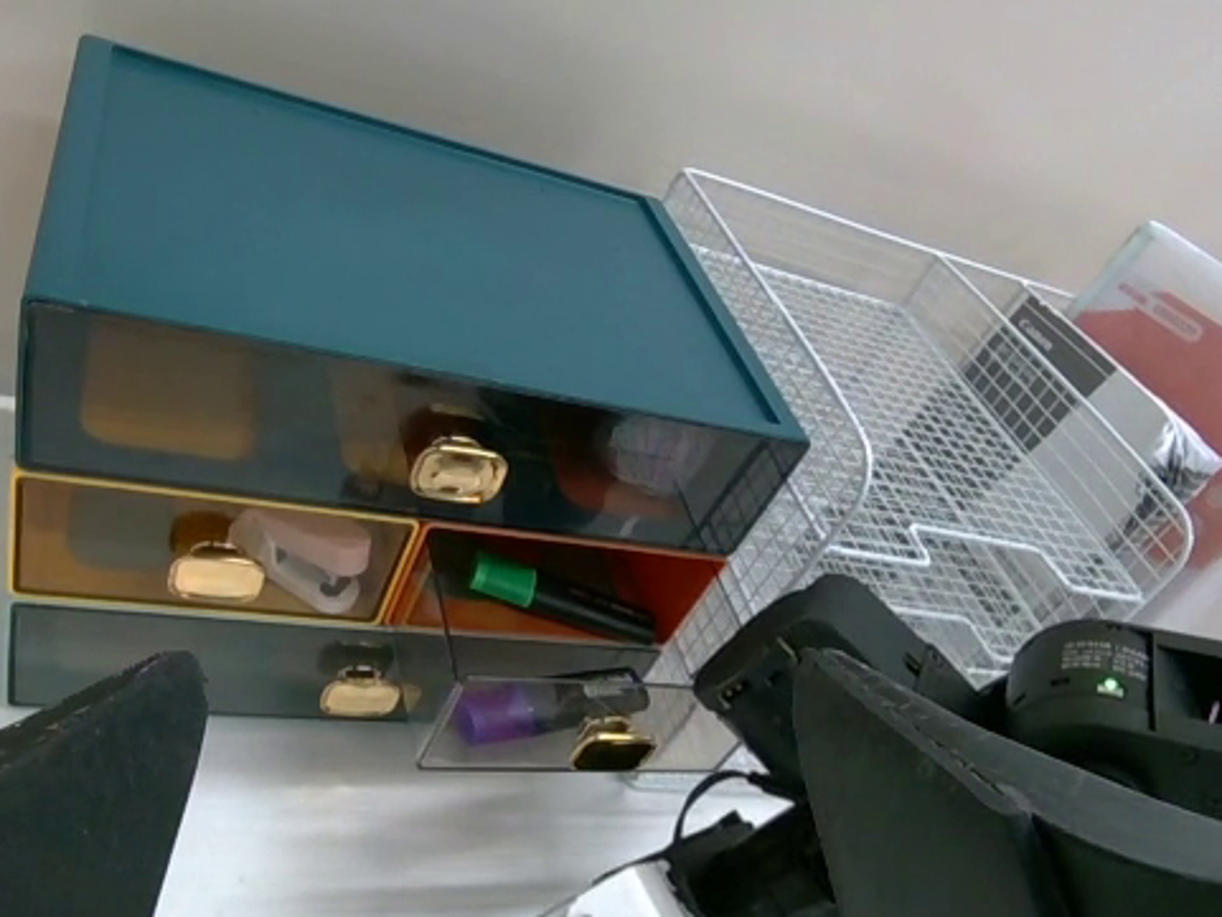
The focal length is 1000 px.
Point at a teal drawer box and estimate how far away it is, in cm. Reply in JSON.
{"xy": [295, 301], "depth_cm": 38.1}
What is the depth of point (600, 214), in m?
0.557
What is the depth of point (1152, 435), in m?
0.613
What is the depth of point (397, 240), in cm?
44.7
